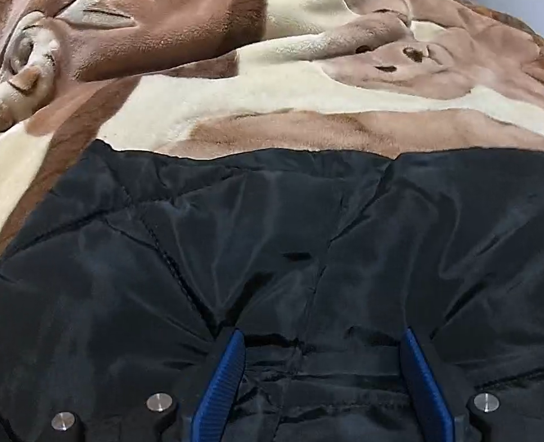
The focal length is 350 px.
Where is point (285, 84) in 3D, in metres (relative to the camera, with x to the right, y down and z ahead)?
(0.012, -0.156, 0.374)

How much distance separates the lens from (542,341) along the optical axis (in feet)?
0.276

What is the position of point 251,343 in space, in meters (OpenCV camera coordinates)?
(-0.007, 0.036, 0.099)

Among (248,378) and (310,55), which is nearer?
(248,378)

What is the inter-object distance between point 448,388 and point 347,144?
0.242 metres

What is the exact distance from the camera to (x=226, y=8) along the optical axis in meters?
0.413

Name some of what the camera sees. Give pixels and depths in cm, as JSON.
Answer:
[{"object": "black jacket", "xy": [325, 246], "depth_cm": 11.5}]

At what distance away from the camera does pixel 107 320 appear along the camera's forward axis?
10.3cm

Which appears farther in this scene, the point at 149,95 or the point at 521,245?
the point at 149,95

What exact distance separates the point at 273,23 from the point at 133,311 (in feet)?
1.471

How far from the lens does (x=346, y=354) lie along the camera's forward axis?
9.4 centimetres

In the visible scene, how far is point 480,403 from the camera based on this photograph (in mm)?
57

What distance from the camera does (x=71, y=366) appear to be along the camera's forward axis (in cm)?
9.5

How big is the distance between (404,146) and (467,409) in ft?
0.845

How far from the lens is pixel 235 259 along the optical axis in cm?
11.4

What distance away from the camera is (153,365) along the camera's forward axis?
9.5 cm

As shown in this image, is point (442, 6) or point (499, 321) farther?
point (442, 6)

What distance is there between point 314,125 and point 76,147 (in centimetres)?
22.4
